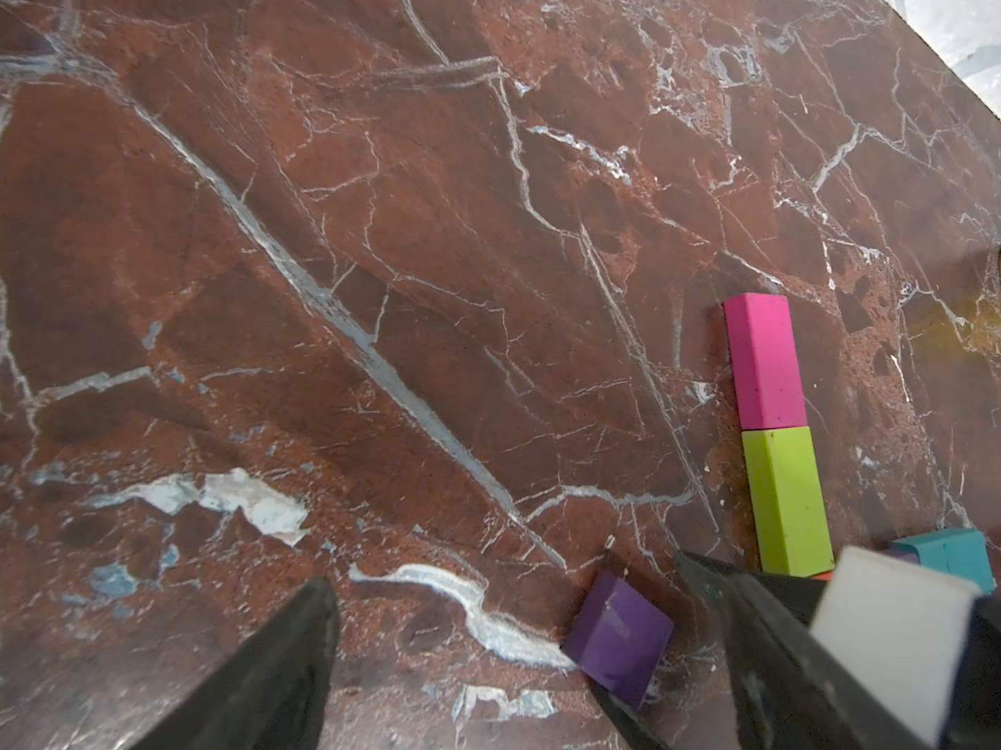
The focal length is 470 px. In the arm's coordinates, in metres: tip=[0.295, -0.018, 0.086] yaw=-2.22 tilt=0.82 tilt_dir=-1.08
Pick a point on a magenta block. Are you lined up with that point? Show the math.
Magenta block: at (766, 363)
Where the gripper would land, going straight down: (438, 548)
Gap right in the image ≈ 0.146 m
Gap up in the image ≈ 0.069 m
Image right, in the arm's axes = (cos(yaw), sin(yaw)) = (cos(-2.22), sin(-2.22)) = (-0.605, -0.797)
Image up, in the arm's axes = (-sin(yaw), cos(yaw)) = (0.797, -0.605)
Move = gap right * image right + gap up * image up = 0.146 * (-0.605, -0.797) + 0.069 * (0.797, -0.605) = (-0.033, -0.158) m
Goal = tip + move = (0.295, -0.018) + (-0.033, -0.158) = (0.262, -0.176) m
Length of the move = sqrt((-0.033)^2 + (-0.158)^2) = 0.161 m
Lined up (within 0.02 m)? 0.161 >= 0.02, so no
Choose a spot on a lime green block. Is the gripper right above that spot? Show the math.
Lime green block: at (786, 498)
Where the gripper would land, going straight down: (438, 548)
Gap right in the image ≈ 0.150 m
Gap up in the image ≈ 0.012 m
Image right, in the arm's axes = (cos(yaw), sin(yaw)) = (cos(-2.22), sin(-2.22)) = (-0.605, -0.797)
Image up, in the arm's axes = (-sin(yaw), cos(yaw)) = (0.797, -0.605)
Move = gap right * image right + gap up * image up = 0.150 * (-0.605, -0.797) + 0.012 * (0.797, -0.605) = (-0.081, -0.127) m
Goal = tip + move = (0.295, -0.018) + (-0.081, -0.127) = (0.214, -0.145) m
Length of the move = sqrt((-0.081)^2 + (-0.127)^2) = 0.151 m
Lined up (within 0.02 m)? 0.151 >= 0.02, so no
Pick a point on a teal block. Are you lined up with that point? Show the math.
Teal block: at (942, 548)
Where the gripper would land, going straight down: (438, 548)
Gap right in the image ≈ 0.259 m
Gap up in the image ≈ -0.013 m
Image right, in the arm's axes = (cos(yaw), sin(yaw)) = (cos(-2.22), sin(-2.22)) = (-0.605, -0.797)
Image up, in the arm's axes = (-sin(yaw), cos(yaw)) = (0.797, -0.605)
Move = gap right * image right + gap up * image up = 0.259 * (-0.605, -0.797) + (-0.013) * (0.797, -0.605) = (-0.167, -0.199) m
Goal = tip + move = (0.295, -0.018) + (-0.167, -0.199) = (0.128, -0.217) m
Length of the move = sqrt((-0.167)^2 + (-0.199)^2) = 0.260 m
Lined up (within 0.02 m)? 0.260 >= 0.02, so no
